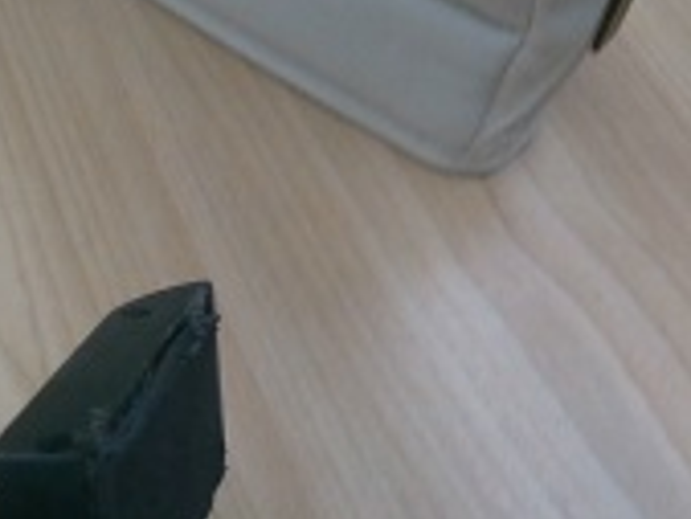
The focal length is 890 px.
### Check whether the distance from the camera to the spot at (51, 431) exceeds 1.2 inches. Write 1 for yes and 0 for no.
1

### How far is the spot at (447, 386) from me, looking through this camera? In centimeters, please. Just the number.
18.9

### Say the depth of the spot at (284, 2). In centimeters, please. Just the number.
19.5

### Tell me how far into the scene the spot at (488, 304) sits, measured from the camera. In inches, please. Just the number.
7.9

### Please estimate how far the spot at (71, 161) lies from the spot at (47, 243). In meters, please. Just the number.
0.020

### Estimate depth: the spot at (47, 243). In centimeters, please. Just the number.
18.8

